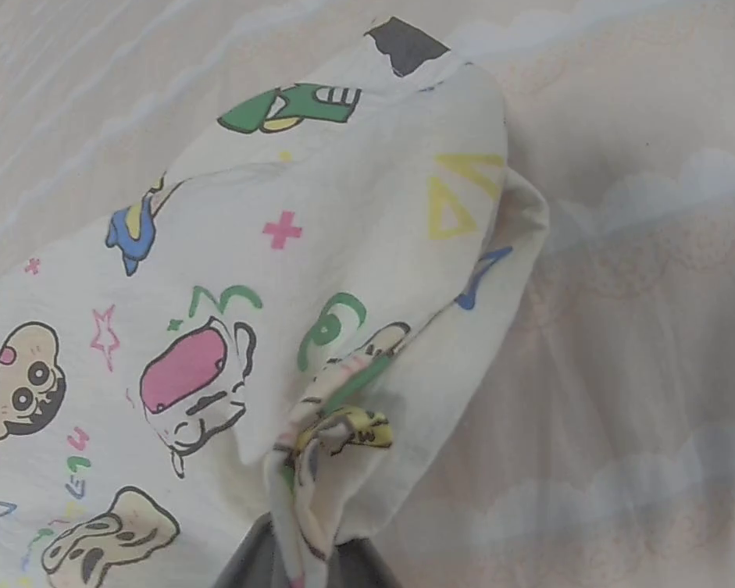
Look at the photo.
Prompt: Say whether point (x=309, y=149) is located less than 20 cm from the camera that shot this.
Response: yep

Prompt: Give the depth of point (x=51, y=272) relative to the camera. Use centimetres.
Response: 12.6

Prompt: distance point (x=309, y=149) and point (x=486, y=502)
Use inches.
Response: 4.4

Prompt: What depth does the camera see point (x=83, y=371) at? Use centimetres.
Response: 12.0

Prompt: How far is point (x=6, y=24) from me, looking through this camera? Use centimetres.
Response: 43.7

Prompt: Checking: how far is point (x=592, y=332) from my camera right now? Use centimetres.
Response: 11.2

